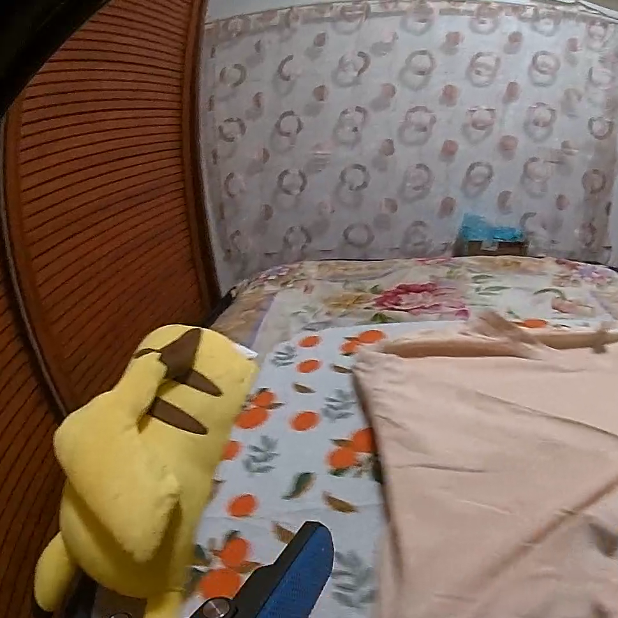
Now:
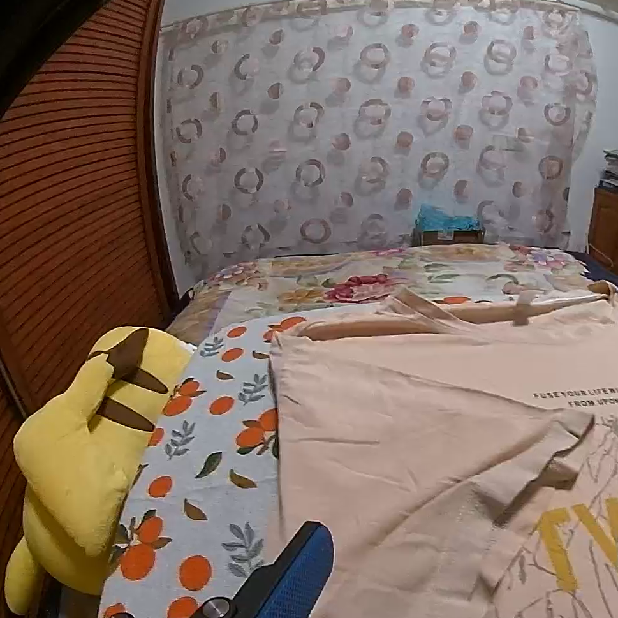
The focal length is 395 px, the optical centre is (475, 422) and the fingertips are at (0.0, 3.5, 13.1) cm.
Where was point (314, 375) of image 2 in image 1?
[412, 397]
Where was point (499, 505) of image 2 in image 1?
[610, 536]
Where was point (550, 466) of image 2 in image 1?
out of view
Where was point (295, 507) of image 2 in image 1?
[411, 537]
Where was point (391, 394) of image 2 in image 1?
[492, 421]
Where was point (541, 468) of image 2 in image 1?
out of view
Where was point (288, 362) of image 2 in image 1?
[382, 381]
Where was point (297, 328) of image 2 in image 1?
[381, 344]
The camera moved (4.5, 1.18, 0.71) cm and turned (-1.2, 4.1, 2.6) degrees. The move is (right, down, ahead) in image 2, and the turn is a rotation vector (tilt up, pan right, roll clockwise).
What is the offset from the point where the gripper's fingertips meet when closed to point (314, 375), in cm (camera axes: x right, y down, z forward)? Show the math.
In image 1: (412, 397)
Lens distortion: too large to triangulate
Depth by eye ≈ 24.9 cm
Right of the camera ≈ -10.8 cm
Down from the camera ≈ -3.2 cm
Offset = (right, down, depth) − fingertips = (-10.8, -3.2, 24.9) − (0.0, 3.5, 13.1) = (-10.8, -6.7, 11.8) cm
If I closed now, would that point be between the fingertips? no
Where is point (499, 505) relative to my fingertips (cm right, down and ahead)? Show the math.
In image 1: (610, 536)
Lens distortion: too large to triangulate
Depth by eye ≈ 18.0 cm
Right of the camera = (x − centre x) × depth ÷ focal length = (499 − 475) × 18.0 ÷ 395 = 1.1 cm
Down from the camera = (y − centre y) × depth ÷ focal length = (505 − 422) × 18.0 ÷ 395 = 3.8 cm
Offset = (right, down, depth) − fingertips = (1.1, 3.8, 18.0) − (0.0, 3.5, 13.1) = (1.1, 0.3, 4.9) cm
If I closed now, would that point be between the fingertips? no
